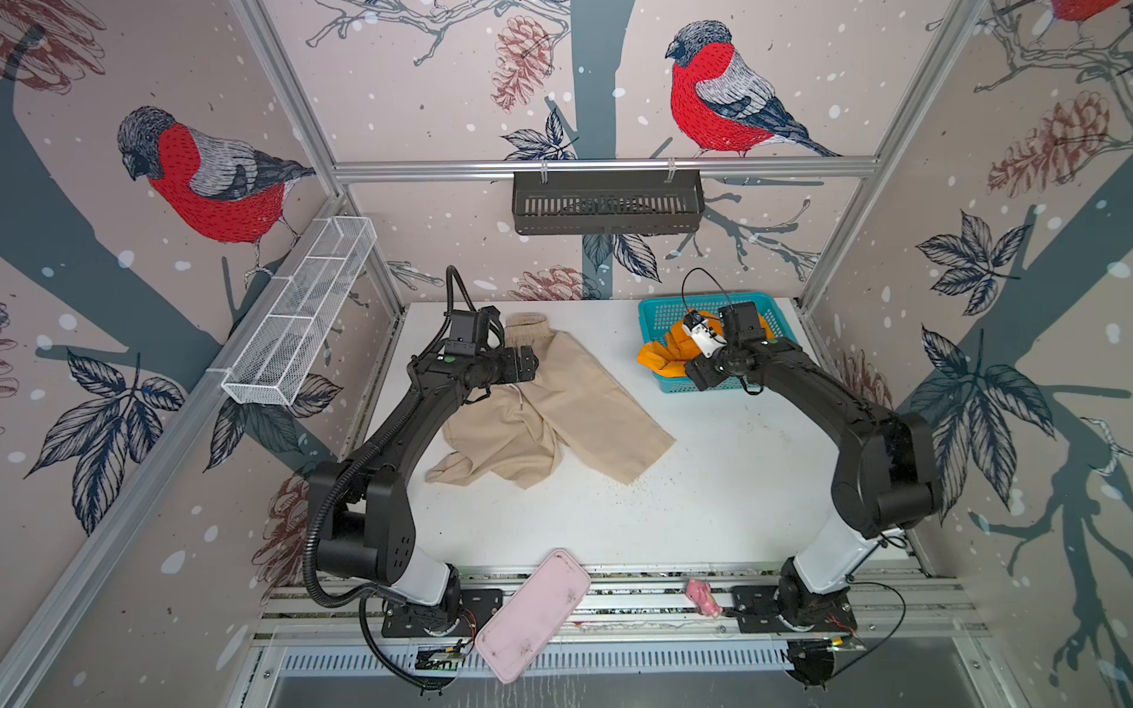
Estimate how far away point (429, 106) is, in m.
0.874
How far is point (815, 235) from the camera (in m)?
1.092
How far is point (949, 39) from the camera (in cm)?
75.1
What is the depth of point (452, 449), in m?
0.933
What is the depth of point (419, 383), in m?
0.586
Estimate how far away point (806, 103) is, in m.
0.875
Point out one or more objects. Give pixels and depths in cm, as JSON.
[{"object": "pink flat case", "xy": [517, 637], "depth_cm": 69.4}, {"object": "aluminium horizontal frame bar", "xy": [608, 169], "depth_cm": 92.1}, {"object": "small pink crumpled object", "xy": [700, 592], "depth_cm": 73.3}, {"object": "white wire mesh shelf", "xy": [269, 367], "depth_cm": 70.6}, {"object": "black hanging wire basket", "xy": [542, 206], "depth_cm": 95.1}]
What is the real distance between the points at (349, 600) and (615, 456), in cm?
55.9
